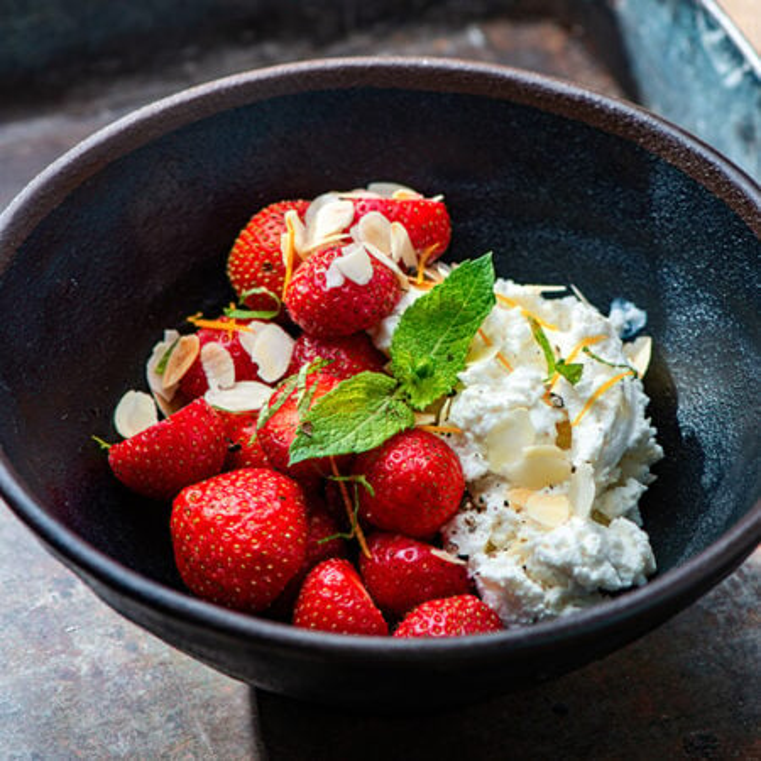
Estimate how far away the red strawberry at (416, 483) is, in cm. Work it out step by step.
Edges: (354, 473), (464, 474)
Physical span ≈ 2.4 cm
Span in the image = √((464 − 354)² + (474 − 473)²) = 110 px
Focal length ≈ 2010 px
Depth = focal length × physical span ÷ span in the image = 2010 × 2.4 ÷ 110 = 43.9 cm
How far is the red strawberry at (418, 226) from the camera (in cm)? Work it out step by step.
Edges: (352, 222), (452, 234)
Physical span ≈ 2.4 cm
Span in the image = √((452 − 352)² + (234 − 222)²) = 101 px
Depth = focal length × physical span ÷ span in the image = 2010 × 2.4 ÷ 101 = 47.8 cm
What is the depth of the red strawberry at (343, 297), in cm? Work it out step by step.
Edges: (284, 291), (402, 291)
Physical span ≈ 2.6 cm
Span in the image = 402 − 284 = 118 px
Depth = focal length × physical span ÷ span in the image = 2010 × 2.6 ÷ 118 = 44.3 cm
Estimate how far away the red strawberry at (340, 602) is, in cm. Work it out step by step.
Edges: (292, 620), (385, 620)
Physical span ≈ 1.9 cm
Span in the image = 385 − 292 = 93 px
Depth = focal length × physical span ÷ span in the image = 2010 × 1.9 ÷ 93 = 41.1 cm
